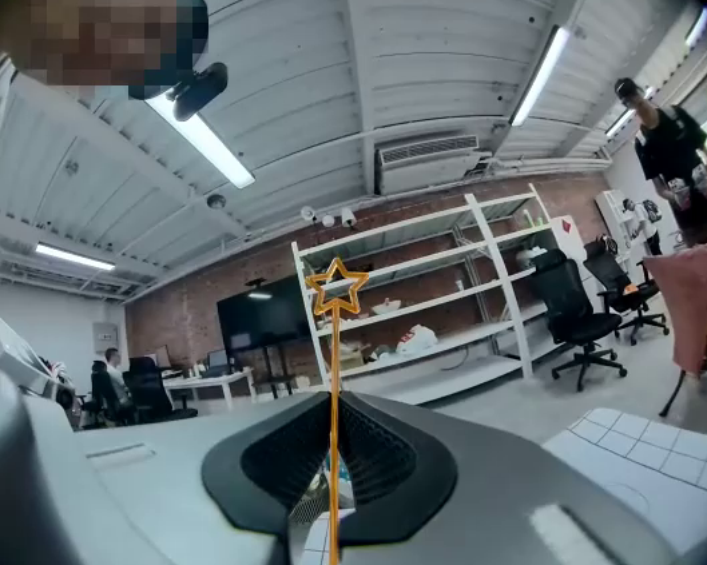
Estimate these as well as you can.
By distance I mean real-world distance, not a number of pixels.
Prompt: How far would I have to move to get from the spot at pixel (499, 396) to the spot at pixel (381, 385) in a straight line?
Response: 1.26 m

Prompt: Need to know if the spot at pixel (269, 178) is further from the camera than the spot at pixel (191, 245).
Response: no

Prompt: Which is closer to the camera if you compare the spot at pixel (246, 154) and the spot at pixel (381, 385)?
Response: the spot at pixel (246, 154)

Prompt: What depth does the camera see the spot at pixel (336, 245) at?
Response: 2.04 m

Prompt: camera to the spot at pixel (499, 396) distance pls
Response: 1.48 m

